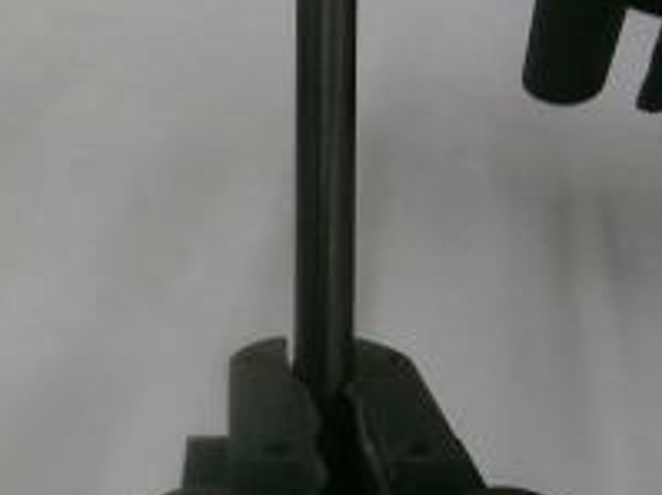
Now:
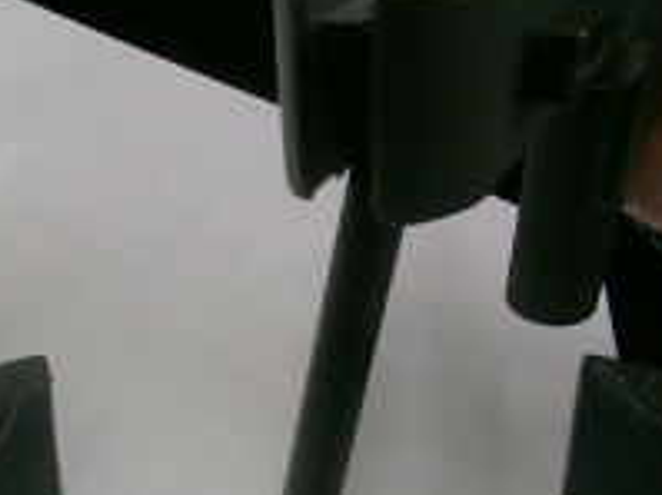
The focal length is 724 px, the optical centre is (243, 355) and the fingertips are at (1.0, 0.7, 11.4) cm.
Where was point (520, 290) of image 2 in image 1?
[535, 69]
